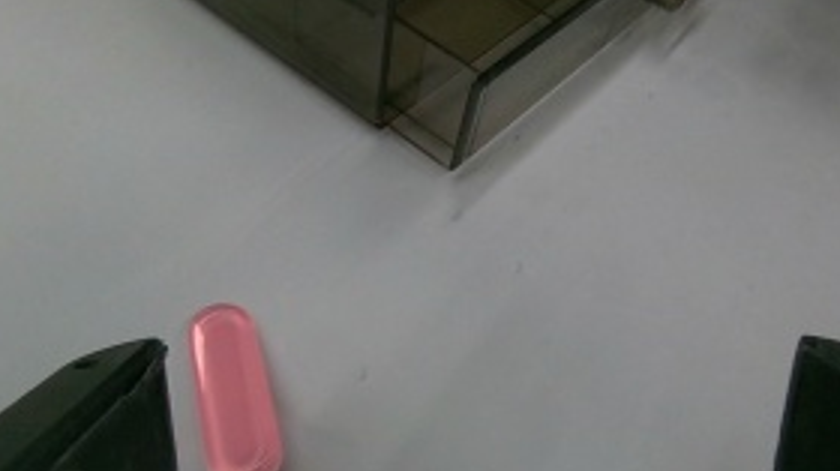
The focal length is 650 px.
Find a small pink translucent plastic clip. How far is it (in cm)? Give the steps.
Position in the image: (232, 412)
Edges: (203, 429), (277, 415)
Apparent size = sqrt((277 - 203)**2 + (429 - 415)**2) = 75 px
True size ~ 1.5 cm
Depth = focal length * true size / apparent size = 650 * 1.5 / 75 = 13.0 cm
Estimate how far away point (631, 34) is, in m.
0.23
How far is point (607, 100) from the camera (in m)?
0.21
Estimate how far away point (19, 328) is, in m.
0.14
